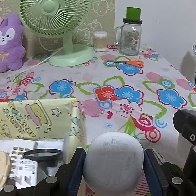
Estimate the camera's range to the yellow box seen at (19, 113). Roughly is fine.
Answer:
Around 20 centimetres.
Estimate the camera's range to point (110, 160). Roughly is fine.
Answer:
Around 10 centimetres.
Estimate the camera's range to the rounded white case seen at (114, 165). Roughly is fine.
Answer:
Around 10 centimetres.
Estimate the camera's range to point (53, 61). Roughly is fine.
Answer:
Around 50 centimetres.
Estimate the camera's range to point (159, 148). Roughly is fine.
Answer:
Around 24 centimetres.
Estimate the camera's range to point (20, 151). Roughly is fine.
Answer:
Around 21 centimetres.
